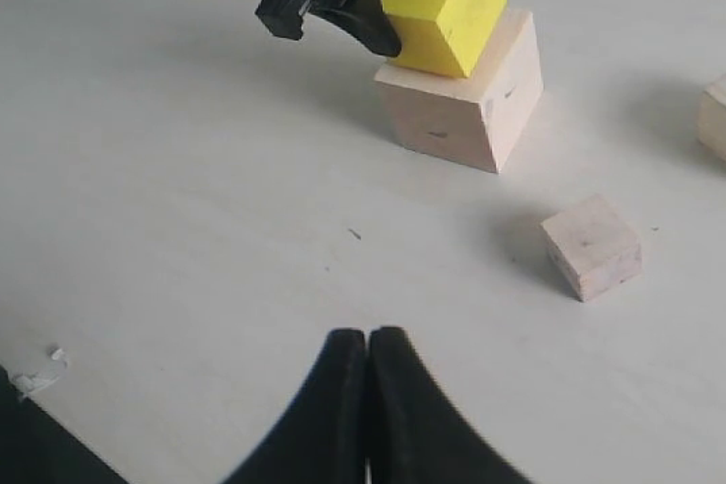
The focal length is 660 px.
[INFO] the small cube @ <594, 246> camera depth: 15 in
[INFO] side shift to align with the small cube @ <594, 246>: right: 5 in
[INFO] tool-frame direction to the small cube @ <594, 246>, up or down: down
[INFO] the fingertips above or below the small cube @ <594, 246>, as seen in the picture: below
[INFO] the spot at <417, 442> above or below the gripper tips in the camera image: below
